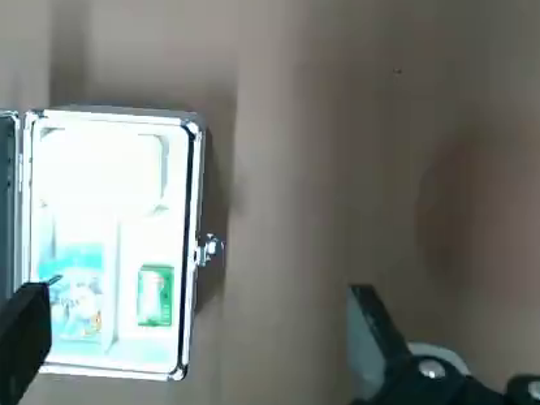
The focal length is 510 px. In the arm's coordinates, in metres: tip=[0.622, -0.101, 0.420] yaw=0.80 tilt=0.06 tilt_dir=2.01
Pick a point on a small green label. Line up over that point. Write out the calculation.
Small green label: at (155, 284)
Spot straight below the gripper: (220, 146)
Offset right in the picture ≈ -0.063 m
Offset up in the picture ≈ -0.126 m
Picture right, in the arm's axes = (cos(yaw), sin(yaw)) = (cos(0.80), sin(0.80)) = (0.697, 0.717)
Picture up, in the arm's axes = (-sin(yaw), cos(yaw)) = (-0.717, 0.697)
Move = offset right × picture right + offset up × picture up = -0.063 × (0.697, 0.717) + (-0.126) × (-0.717, 0.697) = (0.046, -0.133) m
New position = tip + move = (0.622, -0.101) + (0.046, -0.133) = (0.668, -0.234) m
Length of the move = √(0.046² + (-0.133)²) = 0.141 m
Lined up before the move (within 0.02 m)? 0.141 ≥ 0.02, so no
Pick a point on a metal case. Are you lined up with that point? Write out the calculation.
Metal case: at (124, 250)
Spot straight below the gripper: (220, 146)
Offset right in the picture ≈ -0.094 m
Offset up in the picture ≈ -0.094 m
Picture right, in the arm's axes = (cos(yaw), sin(yaw)) = (cos(0.80), sin(0.80)) = (0.697, 0.717)
Picture up, in the arm's axes = (-sin(yaw), cos(yaw)) = (-0.717, 0.697)
Move = offset right × picture right + offset up × picture up = -0.094 × (0.697, 0.717) + (-0.094) × (-0.717, 0.697) = (0.002, -0.133) m
New position = tip + move = (0.622, -0.101) + (0.002, -0.133) = (0.624, -0.234) m
Length of the move = √(0.002² + (-0.133)²) = 0.133 m
Lined up (within 0.02 m)? 0.133 ≥ 0.02, so no
